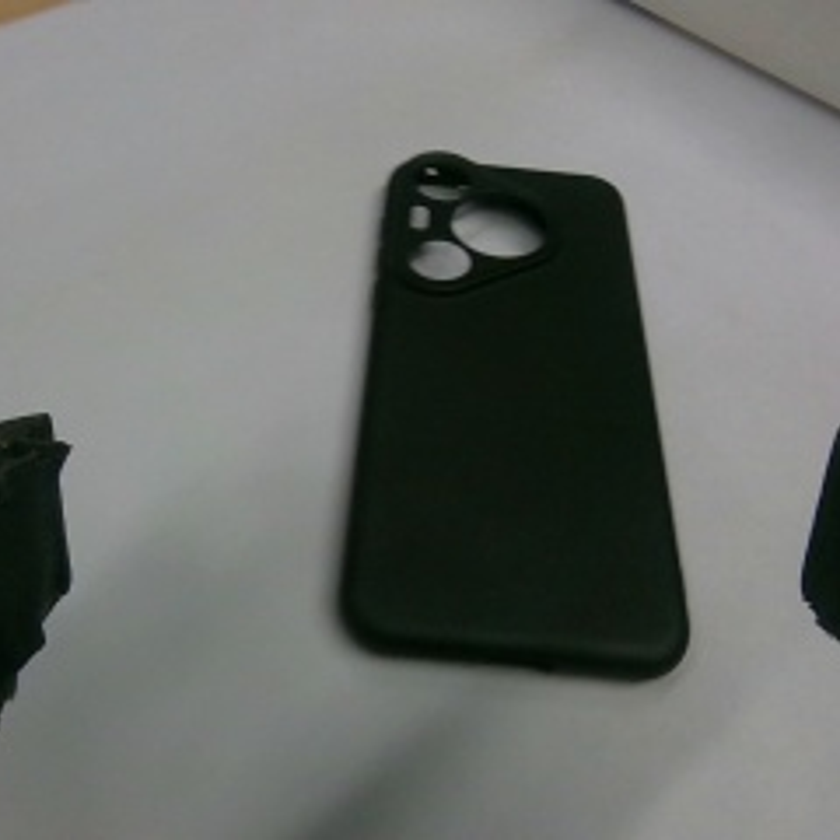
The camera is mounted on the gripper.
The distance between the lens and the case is 19.4 centimeters.
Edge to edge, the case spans 7.5 centimeters.
